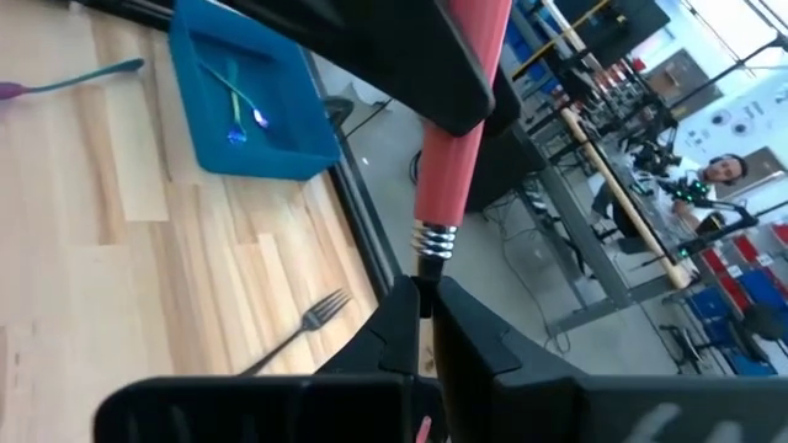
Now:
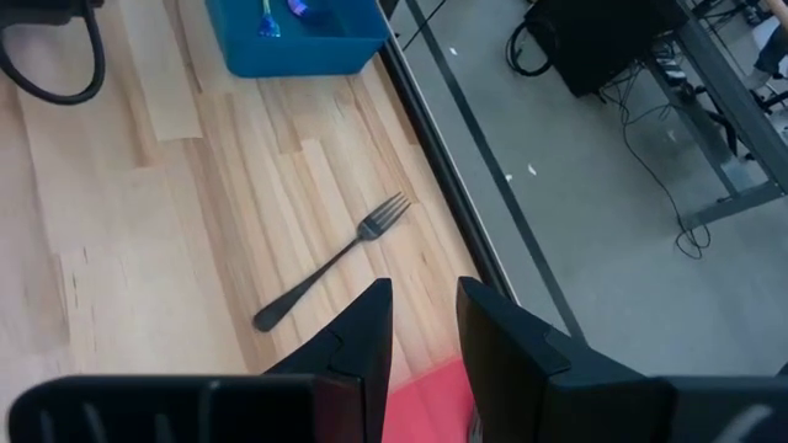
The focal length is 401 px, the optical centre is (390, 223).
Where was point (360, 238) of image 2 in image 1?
[303, 328]
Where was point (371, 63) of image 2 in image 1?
[319, 174]
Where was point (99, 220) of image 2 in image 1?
[55, 294]
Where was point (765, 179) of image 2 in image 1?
[604, 295]
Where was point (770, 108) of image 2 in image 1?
[603, 240]
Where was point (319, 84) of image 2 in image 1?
[275, 186]
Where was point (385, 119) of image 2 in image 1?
[329, 223]
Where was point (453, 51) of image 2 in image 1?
[365, 160]
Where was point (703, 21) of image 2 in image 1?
[556, 168]
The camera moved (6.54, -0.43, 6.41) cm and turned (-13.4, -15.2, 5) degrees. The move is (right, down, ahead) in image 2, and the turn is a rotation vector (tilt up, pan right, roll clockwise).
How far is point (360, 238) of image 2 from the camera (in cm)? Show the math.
Same point in image 1: (303, 328)
Lens distortion: small
Corrected for the turn = (303, 328) rotated by (13.4, 15.2, -5) degrees = (417, 233)
Shift in x = 417 - 360 = 57 px
Pixels from centre = 417 - 390 = 27 px
Depth = (focal length · move right - pixels from centre · move ahead) / shift = (401 · 6.54 - 27 · 6.41) / 57 = (2622.54 - 173.07) / 57 = 2449.47 / 57 = 43.0 cm
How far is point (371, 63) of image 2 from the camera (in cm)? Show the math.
Same point in image 1: (319, 174)
Lens distortion: small
Corrected for the turn = (319, 174) rotated by (13.4, 15.2, -5) degrees = (417, 77)
Shift in x = 417 - 371 = 46 px
Pixels from centre = 417 - 390 = 27 px
Depth = (focal length · move right - pixels from centre · move ahead) / shift = (401 · 6.54 - 27 · 6.41) / 46 = (2622.54 - 173.07) / 46 = 2449.47 / 46 = 53.2 cm
